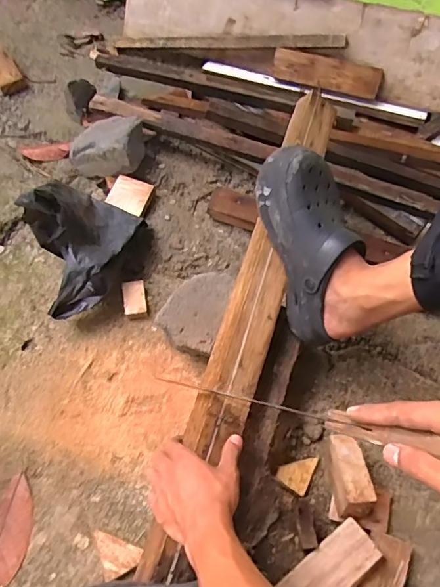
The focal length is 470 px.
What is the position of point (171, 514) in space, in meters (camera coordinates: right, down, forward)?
(-0.052, 0.236, 0.499)

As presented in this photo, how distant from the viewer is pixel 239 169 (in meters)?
0.956

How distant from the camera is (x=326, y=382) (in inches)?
30.42

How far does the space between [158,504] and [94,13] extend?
1.175 metres

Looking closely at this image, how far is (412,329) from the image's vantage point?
807 millimetres

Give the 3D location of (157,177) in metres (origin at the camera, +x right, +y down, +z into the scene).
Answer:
(-0.125, -0.233, 0.941)

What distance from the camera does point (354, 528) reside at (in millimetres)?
623

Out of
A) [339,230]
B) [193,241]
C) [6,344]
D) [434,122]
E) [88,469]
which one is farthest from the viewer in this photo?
[434,122]

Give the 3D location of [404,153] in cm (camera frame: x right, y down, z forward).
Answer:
(35.5, -26.9, 89.8)

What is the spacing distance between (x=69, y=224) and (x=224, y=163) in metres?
0.385

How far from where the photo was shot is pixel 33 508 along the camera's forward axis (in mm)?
658

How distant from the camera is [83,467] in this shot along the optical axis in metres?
0.689

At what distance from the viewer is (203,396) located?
588 millimetres

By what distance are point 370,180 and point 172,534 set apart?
677mm

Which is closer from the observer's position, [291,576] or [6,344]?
[291,576]

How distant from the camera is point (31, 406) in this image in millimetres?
725

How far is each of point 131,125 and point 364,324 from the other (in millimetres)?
570

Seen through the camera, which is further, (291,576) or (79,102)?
(79,102)

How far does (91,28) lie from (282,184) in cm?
86.4

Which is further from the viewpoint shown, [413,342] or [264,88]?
[264,88]

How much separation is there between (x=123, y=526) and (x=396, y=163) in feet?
2.574

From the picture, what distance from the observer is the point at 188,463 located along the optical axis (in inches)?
20.37

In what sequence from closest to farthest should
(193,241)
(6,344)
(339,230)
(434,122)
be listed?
(339,230) < (6,344) < (193,241) < (434,122)
